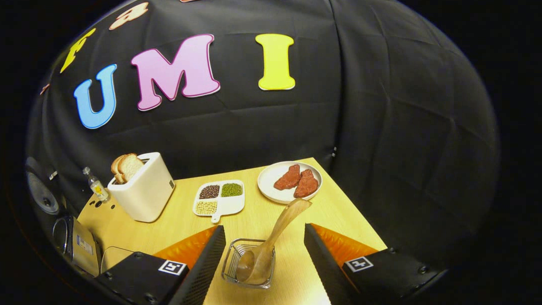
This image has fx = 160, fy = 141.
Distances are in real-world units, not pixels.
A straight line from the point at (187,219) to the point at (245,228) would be 7.0 inches long.
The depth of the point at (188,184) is 20.8 inches.
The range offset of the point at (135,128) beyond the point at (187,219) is 4.7 inches.
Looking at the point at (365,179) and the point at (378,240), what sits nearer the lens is the point at (378,240).
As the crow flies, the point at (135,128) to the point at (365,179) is 44.6 inches.
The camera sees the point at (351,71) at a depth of 25.0 inches.
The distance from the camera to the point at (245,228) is 13.7 inches.
